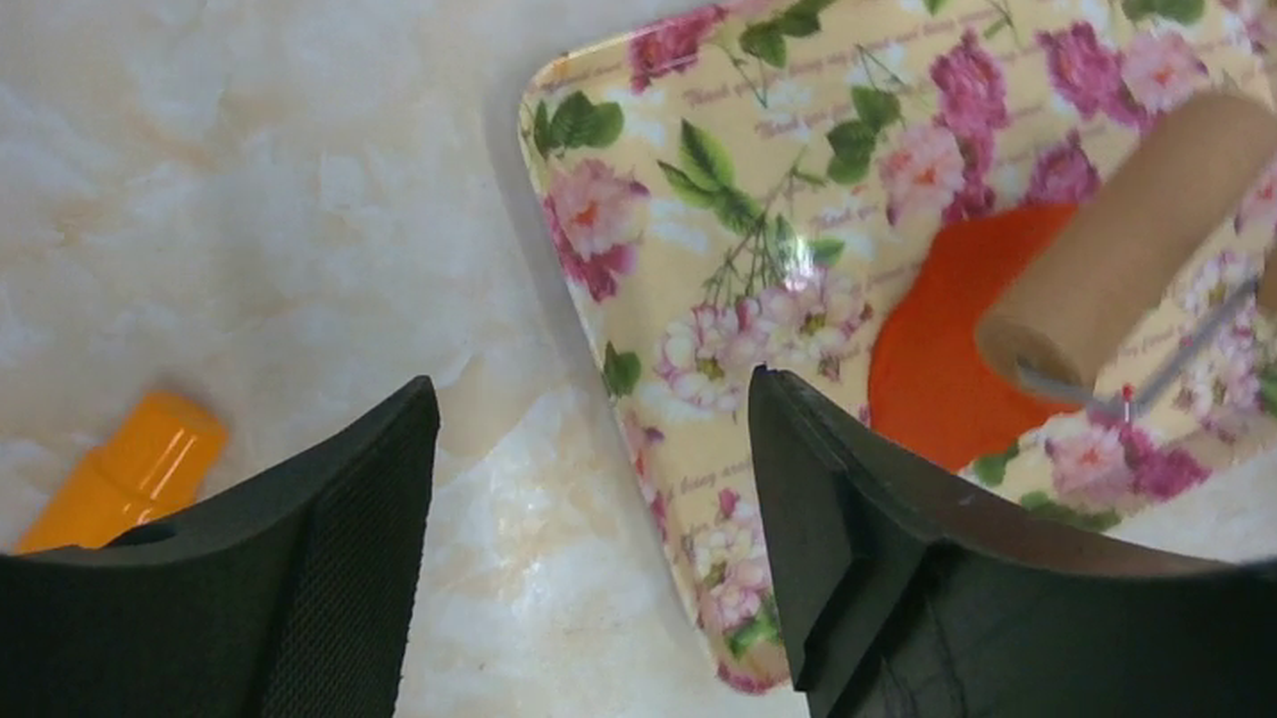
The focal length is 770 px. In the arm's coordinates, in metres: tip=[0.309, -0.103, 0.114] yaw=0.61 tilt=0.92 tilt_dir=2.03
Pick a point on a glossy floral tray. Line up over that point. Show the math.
Glossy floral tray: at (926, 88)
Where the gripper would land: (546, 361)
Error right in the image ≈ 0.129 m
Error up in the image ≈ 0.093 m
Image right, in the arm's axes = (cos(yaw), sin(yaw)) = (cos(0.61), sin(0.61)) = (0.820, 0.573)
Image up, in the arm's axes = (-sin(yaw), cos(yaw)) = (-0.573, 0.820)
Move = error right × image right + error up × image up = 0.129 × (0.820, 0.573) + 0.093 × (-0.573, 0.820) = (0.052, 0.150) m
New position = tip + move = (0.309, -0.103) + (0.052, 0.150) = (0.361, 0.047) m
Distance to move = √(0.052² + 0.150²) = 0.159 m
Lined up before moving (within 0.02 m)? 0.159 ≥ 0.02, so no
